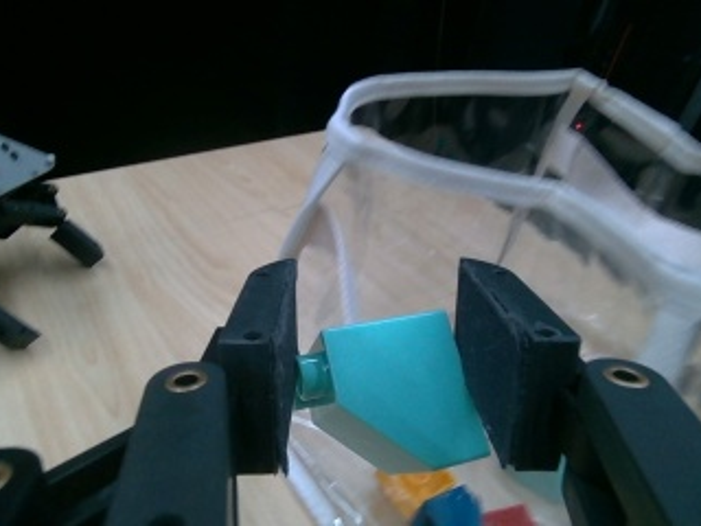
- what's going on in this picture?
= a black gripper is holding a teal block in front of a clear, white-trimmed container on a light wooden surface, with a few more colourful blocks below.
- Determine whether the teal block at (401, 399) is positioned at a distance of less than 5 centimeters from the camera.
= Nope.
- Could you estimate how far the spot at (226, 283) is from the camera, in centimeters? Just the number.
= 40.7
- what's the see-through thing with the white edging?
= a clear open-topped bag or bin
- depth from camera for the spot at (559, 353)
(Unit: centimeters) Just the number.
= 7.2
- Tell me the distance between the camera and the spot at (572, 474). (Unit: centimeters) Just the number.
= 7.1
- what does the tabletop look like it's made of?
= it looks like light-coloured wood.
